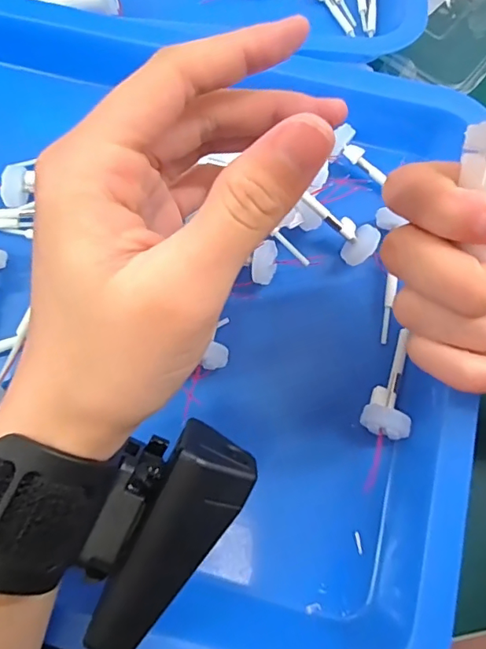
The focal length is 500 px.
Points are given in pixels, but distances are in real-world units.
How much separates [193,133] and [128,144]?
0.102 feet

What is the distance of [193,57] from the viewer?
129mm

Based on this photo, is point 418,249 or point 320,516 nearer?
point 418,249

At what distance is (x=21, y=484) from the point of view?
0.141 meters

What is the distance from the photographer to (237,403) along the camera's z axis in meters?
0.239

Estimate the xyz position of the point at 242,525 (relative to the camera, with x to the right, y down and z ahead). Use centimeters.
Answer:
(0.1, 8.3, 22.6)

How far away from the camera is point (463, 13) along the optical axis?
298mm

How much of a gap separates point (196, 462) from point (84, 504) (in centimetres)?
3.5

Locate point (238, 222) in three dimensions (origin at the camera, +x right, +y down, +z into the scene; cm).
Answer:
(-0.1, -2.5, 12.2)

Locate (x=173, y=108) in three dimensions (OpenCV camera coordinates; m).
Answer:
(-0.019, -0.059, 0.134)

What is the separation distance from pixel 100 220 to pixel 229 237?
33mm

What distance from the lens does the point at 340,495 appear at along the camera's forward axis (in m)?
0.228

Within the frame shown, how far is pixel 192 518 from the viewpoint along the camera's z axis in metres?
0.176

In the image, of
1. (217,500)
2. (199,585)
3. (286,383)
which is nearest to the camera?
(217,500)

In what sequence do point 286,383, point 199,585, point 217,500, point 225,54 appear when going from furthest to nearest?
point 286,383 > point 199,585 > point 217,500 > point 225,54

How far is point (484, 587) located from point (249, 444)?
4.52 inches

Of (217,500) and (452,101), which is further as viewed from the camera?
(452,101)

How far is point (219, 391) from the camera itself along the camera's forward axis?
0.782 feet

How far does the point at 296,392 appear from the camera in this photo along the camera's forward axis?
0.241 m

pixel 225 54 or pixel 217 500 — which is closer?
pixel 225 54

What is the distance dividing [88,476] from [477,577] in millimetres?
172

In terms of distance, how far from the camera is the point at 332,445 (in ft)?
0.765
